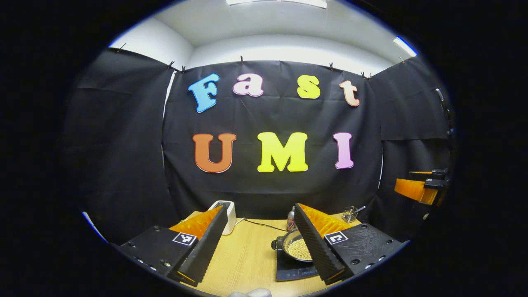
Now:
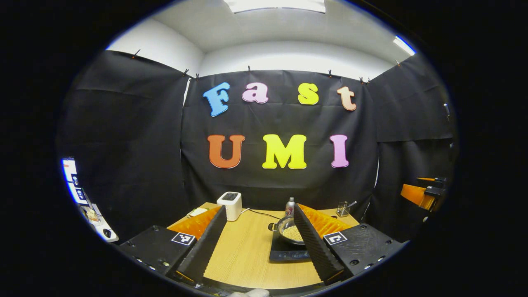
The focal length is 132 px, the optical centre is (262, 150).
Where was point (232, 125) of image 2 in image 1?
[221, 122]
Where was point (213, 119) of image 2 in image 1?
[199, 116]
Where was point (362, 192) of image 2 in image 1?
[367, 195]
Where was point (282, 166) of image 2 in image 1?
[280, 168]
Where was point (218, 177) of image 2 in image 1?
[207, 183]
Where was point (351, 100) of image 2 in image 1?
[354, 95]
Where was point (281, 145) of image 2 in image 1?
[278, 145]
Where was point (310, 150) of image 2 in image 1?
[312, 150]
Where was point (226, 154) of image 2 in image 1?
[215, 156]
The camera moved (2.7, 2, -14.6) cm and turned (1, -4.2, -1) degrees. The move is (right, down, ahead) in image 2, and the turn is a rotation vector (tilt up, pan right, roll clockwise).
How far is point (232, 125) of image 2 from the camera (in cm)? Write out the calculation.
Match in image 1: (221, 122)
Lens distortion: too large to triangulate
Estimated depth ≈ 99.3 cm
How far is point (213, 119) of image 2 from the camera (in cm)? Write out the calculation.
Match in image 1: (199, 116)
Lens distortion: too large to triangulate
Estimated depth ≈ 100.7 cm
